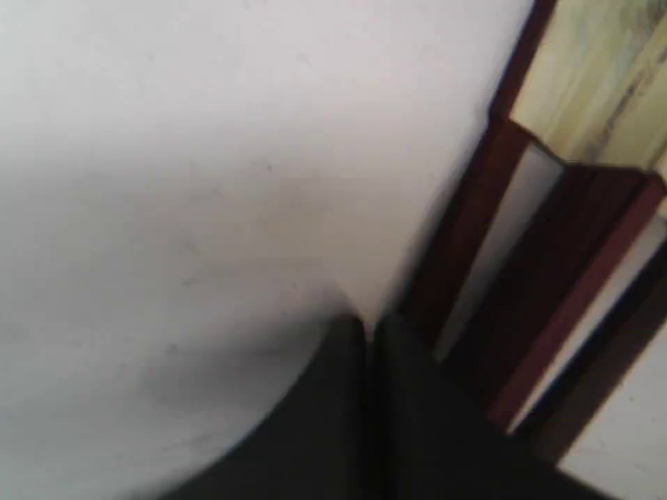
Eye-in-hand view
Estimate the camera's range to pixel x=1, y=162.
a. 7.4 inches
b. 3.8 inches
b

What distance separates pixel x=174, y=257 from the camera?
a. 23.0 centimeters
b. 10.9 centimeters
b

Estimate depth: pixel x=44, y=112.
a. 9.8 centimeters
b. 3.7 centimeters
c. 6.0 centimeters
a

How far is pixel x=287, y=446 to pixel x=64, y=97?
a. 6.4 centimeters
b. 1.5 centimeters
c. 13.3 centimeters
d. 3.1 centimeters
a

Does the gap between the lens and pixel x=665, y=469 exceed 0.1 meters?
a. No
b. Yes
b

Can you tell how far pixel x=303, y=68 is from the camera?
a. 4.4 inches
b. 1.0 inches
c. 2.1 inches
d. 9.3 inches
a

